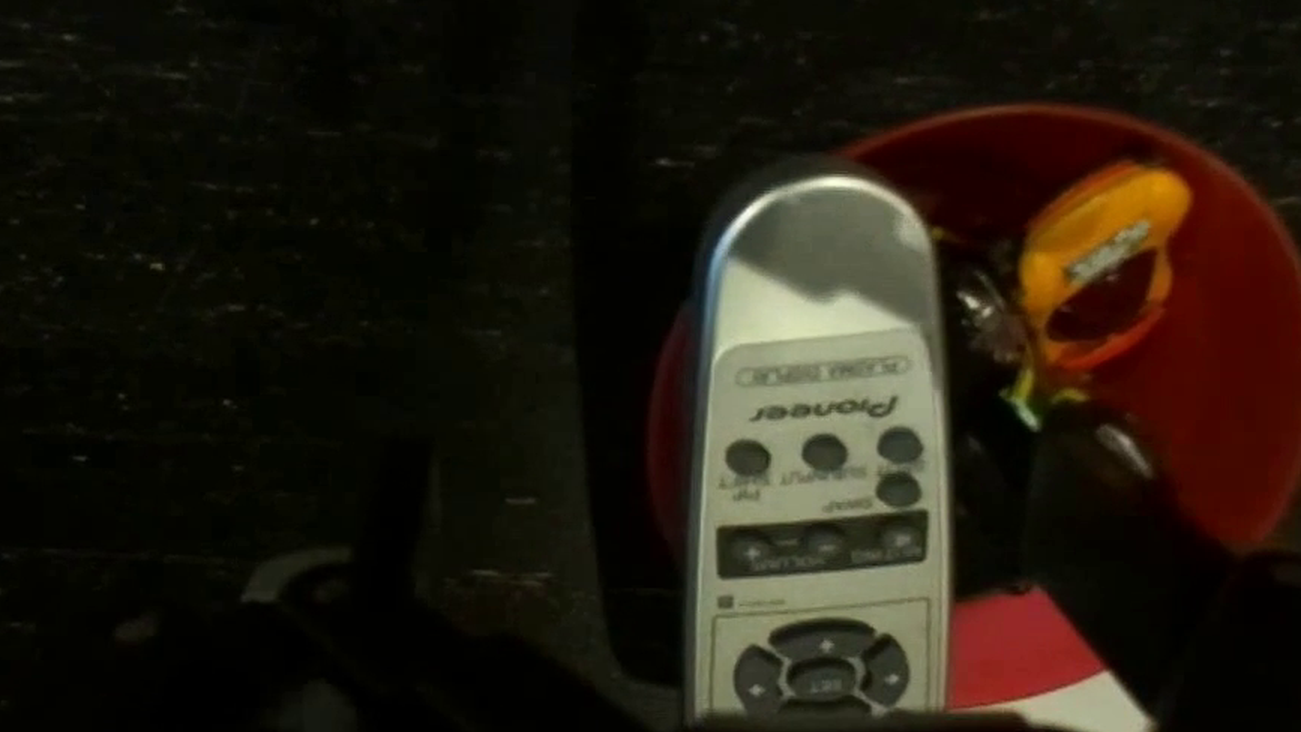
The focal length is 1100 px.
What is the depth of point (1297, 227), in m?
0.230
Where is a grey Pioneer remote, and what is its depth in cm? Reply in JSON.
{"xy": [820, 428], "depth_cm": 17.6}
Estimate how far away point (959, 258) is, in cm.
18.7
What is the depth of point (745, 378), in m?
0.173
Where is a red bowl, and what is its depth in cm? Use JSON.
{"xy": [1220, 378], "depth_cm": 20.5}
